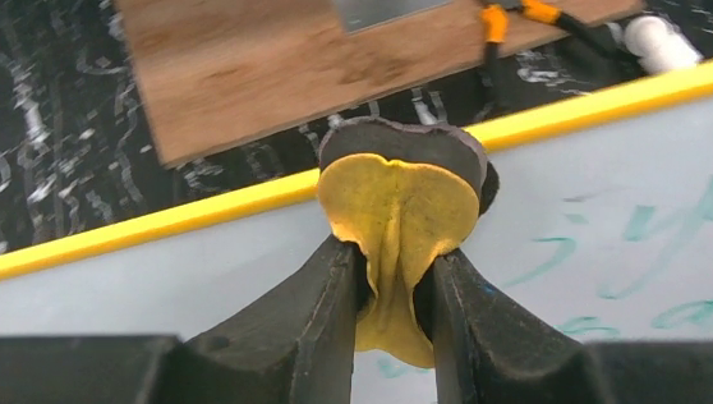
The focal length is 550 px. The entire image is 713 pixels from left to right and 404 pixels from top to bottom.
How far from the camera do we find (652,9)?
48.5cm

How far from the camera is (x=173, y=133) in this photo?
17.29 inches

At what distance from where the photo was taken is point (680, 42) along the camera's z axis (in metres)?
0.427

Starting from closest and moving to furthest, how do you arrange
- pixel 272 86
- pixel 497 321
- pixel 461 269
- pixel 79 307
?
1. pixel 497 321
2. pixel 461 269
3. pixel 79 307
4. pixel 272 86

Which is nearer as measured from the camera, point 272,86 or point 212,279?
point 212,279

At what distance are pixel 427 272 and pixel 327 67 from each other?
355 mm

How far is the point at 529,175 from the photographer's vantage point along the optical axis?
0.137m

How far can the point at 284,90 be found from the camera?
17.71 inches

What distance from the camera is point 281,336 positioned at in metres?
0.082

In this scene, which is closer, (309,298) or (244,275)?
(309,298)

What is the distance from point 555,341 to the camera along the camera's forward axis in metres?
0.077

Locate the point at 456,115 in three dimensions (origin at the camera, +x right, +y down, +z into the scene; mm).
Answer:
(85, -72, 455)

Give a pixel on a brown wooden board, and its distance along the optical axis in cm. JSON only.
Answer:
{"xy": [252, 31], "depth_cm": 46.5}

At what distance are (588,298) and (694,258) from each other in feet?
0.111

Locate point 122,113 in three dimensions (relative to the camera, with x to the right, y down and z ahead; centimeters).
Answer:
(-18.8, -7.2, 45.6)

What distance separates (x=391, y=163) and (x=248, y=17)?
1.296 ft

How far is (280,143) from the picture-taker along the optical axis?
44.8 cm

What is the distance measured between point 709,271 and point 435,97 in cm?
32.0
